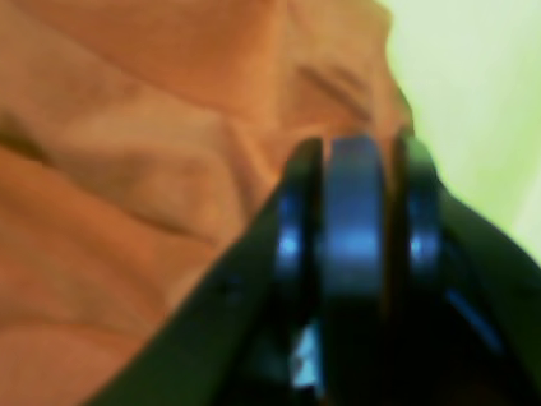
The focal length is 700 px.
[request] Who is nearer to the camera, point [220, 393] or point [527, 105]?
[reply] point [220, 393]
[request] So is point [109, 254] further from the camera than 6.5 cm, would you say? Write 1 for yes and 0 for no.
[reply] 1
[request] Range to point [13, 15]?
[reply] 16.5 cm
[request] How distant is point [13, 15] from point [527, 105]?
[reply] 12.4 cm
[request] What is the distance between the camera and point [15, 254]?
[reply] 15.9 cm
